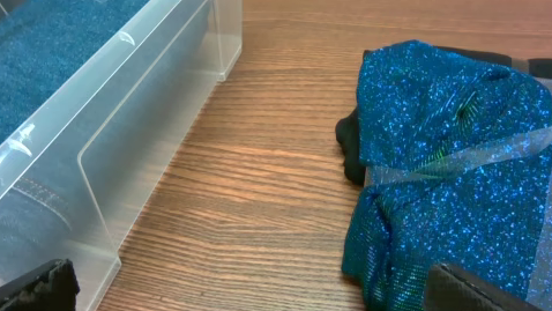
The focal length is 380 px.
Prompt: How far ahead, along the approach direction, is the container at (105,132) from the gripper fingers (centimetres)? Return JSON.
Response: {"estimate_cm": 10.6}

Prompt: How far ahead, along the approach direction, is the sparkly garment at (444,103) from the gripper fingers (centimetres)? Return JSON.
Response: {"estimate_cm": 12.9}

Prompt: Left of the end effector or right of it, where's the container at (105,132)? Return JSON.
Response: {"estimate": "left"}

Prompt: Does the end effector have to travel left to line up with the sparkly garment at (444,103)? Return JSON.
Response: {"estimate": false}

